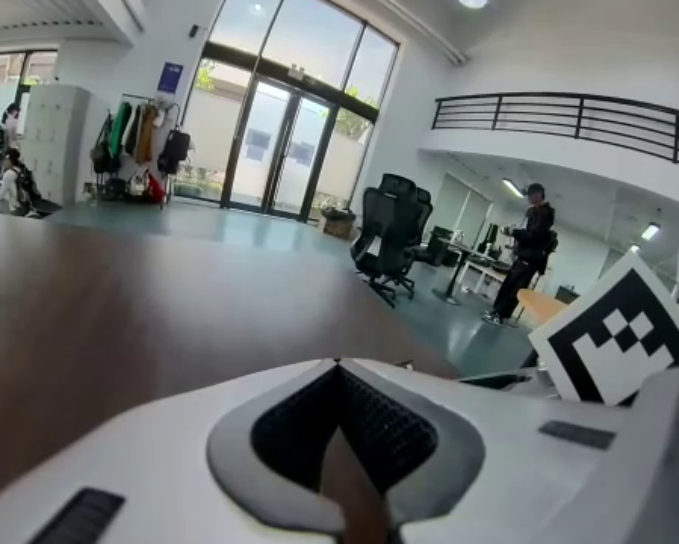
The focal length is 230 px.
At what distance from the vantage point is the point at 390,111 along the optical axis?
12.699 feet

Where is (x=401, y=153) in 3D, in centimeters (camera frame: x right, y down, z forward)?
(135.3, -254.0, 440.8)

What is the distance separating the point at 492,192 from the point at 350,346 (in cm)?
758.4

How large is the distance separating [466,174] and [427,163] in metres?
1.365

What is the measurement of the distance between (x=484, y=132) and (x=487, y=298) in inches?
119.53

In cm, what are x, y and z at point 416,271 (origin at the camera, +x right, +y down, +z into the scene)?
(133.6, 0.0, 384.3)

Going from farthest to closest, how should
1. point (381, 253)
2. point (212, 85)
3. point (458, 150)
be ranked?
point (458, 150) > point (212, 85) > point (381, 253)

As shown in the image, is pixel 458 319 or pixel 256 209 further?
pixel 256 209

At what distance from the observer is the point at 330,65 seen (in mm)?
3238

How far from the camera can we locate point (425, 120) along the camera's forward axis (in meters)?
4.237

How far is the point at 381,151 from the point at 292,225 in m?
2.388

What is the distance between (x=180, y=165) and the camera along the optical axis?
3041mm

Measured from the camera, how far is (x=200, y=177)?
10.780ft

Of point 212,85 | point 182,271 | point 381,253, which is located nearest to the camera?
point 182,271

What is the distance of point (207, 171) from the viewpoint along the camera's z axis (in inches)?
129.99

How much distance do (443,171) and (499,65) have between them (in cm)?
273.3

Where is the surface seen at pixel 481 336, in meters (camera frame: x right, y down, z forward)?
(1.535, 0.724, 2.234)

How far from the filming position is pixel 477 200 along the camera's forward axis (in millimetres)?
5964

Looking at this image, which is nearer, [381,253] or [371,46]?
[381,253]

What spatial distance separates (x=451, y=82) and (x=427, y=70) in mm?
623

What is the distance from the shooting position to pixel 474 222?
20.737 feet

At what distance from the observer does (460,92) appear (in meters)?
3.631

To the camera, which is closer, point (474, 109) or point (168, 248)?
point (168, 248)
